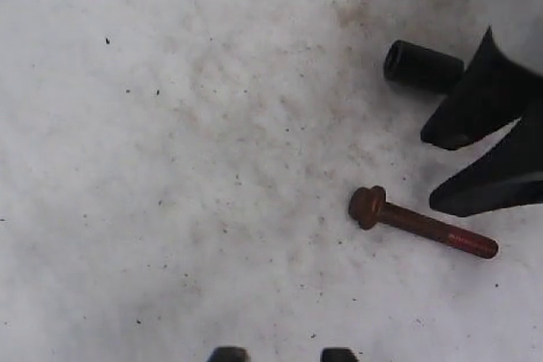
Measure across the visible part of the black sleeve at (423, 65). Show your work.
Physical size: about 1.9 cm
Endpoints: (416, 89), (429, 49)
Size in the image = sqrt((429 - 416)^2 + (89 - 49)^2) = 42 px
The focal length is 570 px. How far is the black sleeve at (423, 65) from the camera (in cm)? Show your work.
Distance from the camera = focal length * physical size / size in the image = 570 * 1.9 / 42 = 25.8 cm
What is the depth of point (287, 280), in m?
0.245
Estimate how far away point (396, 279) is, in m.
0.258
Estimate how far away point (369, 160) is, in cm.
26.7
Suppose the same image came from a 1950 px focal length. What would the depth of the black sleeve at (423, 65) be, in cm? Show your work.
Distance from the camera = focal length * physical size / size in the image = 1950 * 1.9 / 42 = 88.2 cm
